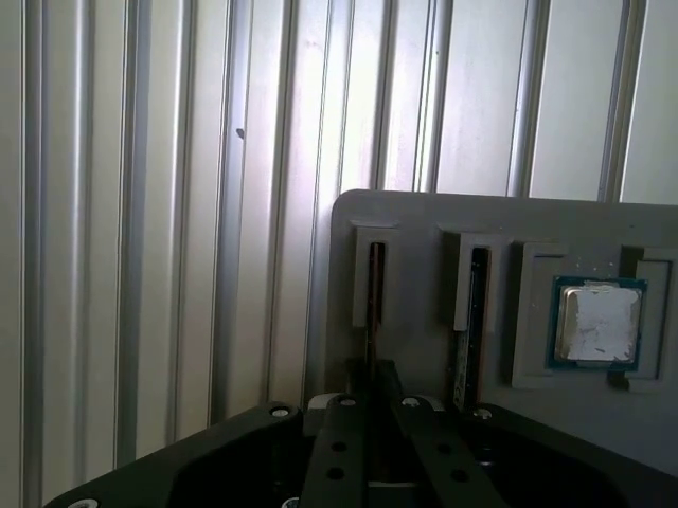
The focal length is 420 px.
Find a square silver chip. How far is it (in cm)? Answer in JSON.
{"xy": [599, 312], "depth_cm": 15.7}
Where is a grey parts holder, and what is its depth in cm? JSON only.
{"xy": [535, 240], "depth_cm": 16.3}
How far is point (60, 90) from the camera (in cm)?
16.5
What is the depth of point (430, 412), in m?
0.106
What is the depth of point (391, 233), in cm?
15.8
